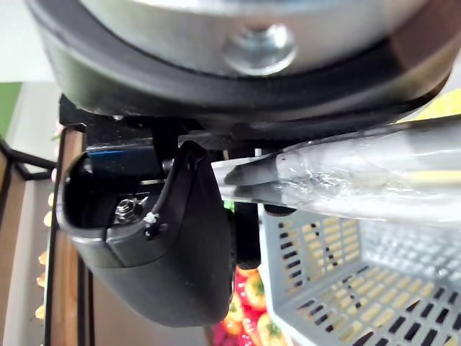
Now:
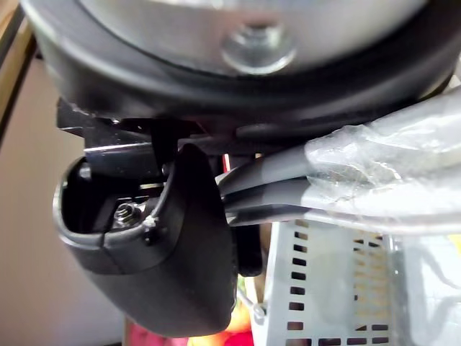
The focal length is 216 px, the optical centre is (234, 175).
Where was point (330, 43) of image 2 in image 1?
on the gripper
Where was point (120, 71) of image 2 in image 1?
moved
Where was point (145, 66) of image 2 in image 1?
moved
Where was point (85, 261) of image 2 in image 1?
on the gripper
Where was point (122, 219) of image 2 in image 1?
on the gripper
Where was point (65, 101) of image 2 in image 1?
on the gripper
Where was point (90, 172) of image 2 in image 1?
on the gripper
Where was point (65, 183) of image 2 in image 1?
on the gripper
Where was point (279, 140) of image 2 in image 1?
on the gripper
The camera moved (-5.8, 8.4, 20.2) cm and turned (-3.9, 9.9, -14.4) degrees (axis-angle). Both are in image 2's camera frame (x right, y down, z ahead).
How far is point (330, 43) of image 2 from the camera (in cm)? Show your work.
Match in image 1: it moves with the camera, so can't triangulate
Depth ≈ 4.7 cm
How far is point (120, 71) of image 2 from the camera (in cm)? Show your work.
Match in image 1: it moved, so can't triangulate
Depth ≈ 4.8 cm
